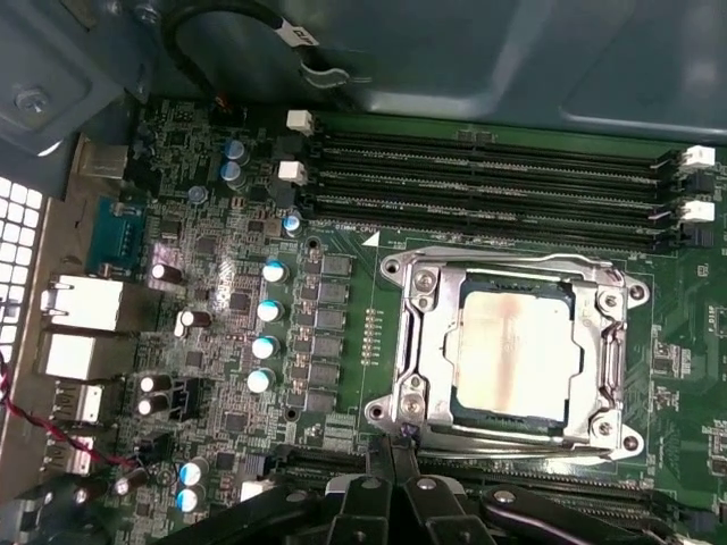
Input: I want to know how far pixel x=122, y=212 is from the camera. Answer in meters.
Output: I'd say 0.18 meters.
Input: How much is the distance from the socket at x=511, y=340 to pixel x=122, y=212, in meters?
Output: 0.16 meters or so.
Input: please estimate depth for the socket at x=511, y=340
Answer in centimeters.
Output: 16 centimeters, roughly.
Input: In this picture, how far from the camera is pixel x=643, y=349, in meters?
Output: Around 0.17 meters.
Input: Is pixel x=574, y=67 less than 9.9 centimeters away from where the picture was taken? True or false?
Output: false
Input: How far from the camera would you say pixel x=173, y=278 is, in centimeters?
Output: Around 18 centimeters.
